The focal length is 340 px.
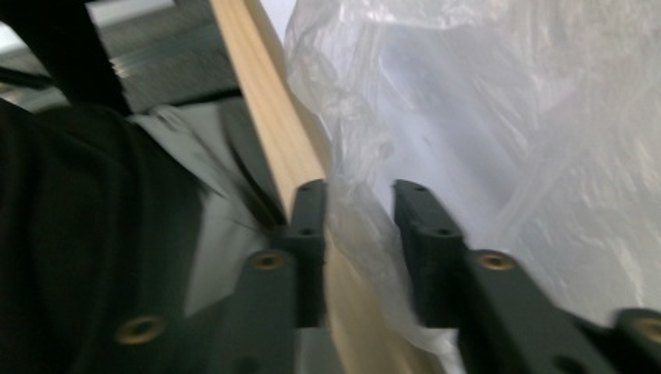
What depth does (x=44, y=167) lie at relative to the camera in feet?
0.65

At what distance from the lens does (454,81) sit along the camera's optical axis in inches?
6.72

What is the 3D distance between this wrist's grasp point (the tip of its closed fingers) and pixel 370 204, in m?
0.005

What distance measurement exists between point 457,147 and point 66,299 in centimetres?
20.8

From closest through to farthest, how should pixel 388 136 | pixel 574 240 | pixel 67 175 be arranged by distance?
pixel 574 240
pixel 388 136
pixel 67 175

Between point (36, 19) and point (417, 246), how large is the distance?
0.44 meters

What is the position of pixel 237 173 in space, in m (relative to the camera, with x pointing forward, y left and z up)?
(0.286, 0.078, 0.011)

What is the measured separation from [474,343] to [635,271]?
0.266 feet

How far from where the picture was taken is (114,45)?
1301mm

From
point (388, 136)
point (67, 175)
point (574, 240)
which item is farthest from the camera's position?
point (67, 175)

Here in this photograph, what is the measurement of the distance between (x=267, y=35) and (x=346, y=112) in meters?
0.09

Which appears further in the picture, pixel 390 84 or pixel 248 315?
pixel 390 84

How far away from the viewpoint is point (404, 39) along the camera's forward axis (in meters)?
0.18

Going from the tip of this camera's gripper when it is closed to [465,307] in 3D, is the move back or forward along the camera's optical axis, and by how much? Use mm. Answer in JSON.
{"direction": "back", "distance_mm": 43}

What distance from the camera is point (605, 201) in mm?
126

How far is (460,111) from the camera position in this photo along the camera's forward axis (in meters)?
0.16

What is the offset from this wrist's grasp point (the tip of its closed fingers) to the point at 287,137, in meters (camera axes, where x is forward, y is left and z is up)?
(0.054, 0.030, 0.030)

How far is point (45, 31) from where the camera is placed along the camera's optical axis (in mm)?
347

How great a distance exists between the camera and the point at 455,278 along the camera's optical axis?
75 mm

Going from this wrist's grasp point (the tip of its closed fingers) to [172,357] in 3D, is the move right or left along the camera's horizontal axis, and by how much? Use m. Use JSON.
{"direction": "left", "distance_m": 0.033}

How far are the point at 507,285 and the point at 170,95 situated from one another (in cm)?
126.4

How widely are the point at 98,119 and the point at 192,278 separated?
160mm

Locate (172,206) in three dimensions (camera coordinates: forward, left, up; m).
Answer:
(0.244, 0.114, -0.014)

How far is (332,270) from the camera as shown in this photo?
113 millimetres

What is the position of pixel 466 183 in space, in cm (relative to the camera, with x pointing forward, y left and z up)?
(14.2, -5.8, 0.1)

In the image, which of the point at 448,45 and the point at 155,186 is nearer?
the point at 448,45
